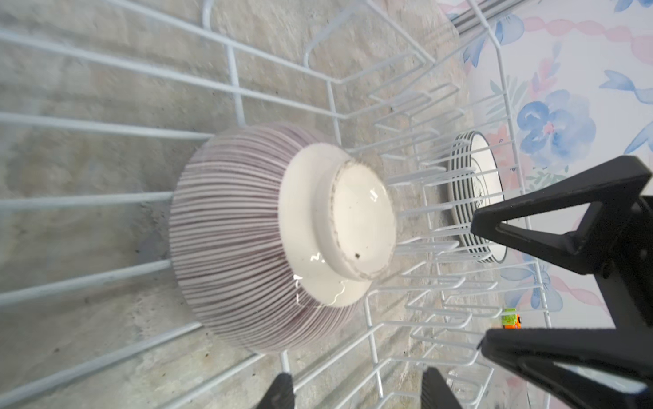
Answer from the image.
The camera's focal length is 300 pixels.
What's the depth to pixel (623, 376)? Answer in cm.
Answer: approximately 8.9 cm
Measure the straight-line distance from pixel (623, 376) to pixel (80, 208). Answer in cm.
Answer: approximately 20.9 cm
Estimate the real-world distance between pixel (80, 235) and pixel (176, 92). Answer in cm.
Answer: approximately 7.9 cm
Where along the depth axis is pixel (534, 252), counting from the camera? Answer in cm.
Answer: approximately 16.6 cm
